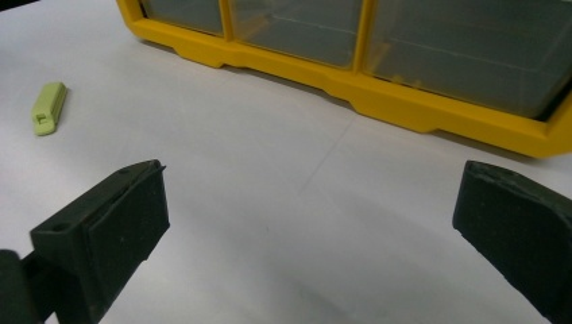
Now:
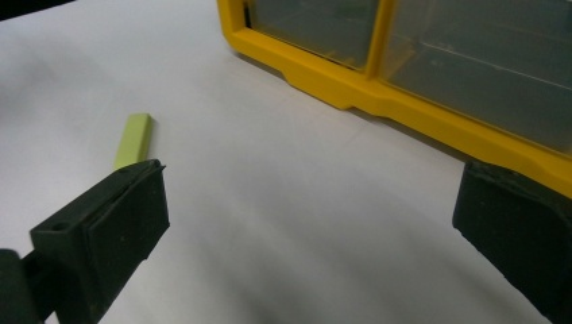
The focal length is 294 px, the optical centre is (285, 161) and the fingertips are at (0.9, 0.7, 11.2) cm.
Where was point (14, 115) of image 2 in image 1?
out of view
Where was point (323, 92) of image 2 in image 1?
[202, 57]
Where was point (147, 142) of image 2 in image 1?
[59, 102]
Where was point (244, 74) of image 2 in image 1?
[146, 54]
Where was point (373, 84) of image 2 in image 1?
[231, 43]
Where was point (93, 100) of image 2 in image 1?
[13, 82]
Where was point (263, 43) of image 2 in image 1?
[159, 28]
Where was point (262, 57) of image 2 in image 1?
[157, 38]
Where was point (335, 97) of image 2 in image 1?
[210, 59]
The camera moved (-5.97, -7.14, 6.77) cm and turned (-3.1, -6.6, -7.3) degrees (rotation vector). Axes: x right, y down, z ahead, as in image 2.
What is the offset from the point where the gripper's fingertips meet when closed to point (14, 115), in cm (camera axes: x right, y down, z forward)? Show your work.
Match in image 1: out of view, so can't triangulate
Depth by eye ~ 21.4 cm
Right of the camera ~ -19.9 cm
Down from the camera ~ -3.4 cm
From the fingertips = (right, down, depth) - fingertips = (-19.9, -3.4, 21.4) - (0.9, 0.7, 11.2) = (-20.8, -4.1, 10.2) cm
Would closing now pinch that exact spot? no
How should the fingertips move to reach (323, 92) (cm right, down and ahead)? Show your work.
Match in image 1: (202, 57)
Lens distortion: small
Without the rotation = (202, 57) rotated by (3.1, 6.6, 7.3) degrees = (251, 34)
Disparity in x = 251 - 323 = -72 px
Pixels from centre = 251 - 285 = -34 px
Depth = (focal length * move right - pixels from centre * move ahead) / disparity = (294 * (-5.97) - (-34) * 6.77) / (-72) = (-1755.18 - (-230.18)) / (-72) = -1525 / (-72) = 21.2 cm
Right of the camera = (x - centre x) * depth / focal length = (323 - 285) * 21.2 / 294 = 2.7 cm
Down from the camera = (y - centre y) * depth / focal length = (92 - 161) * 21.2 / 294 = -5.0 cm
From the fingertips = (right, down, depth) - fingertips = (2.7, -5.0, 21.2) - (0.9, 0.7, 11.2) = (1.8, -5.7, 10.0) cm
Would closing now pinch that exact spot? no
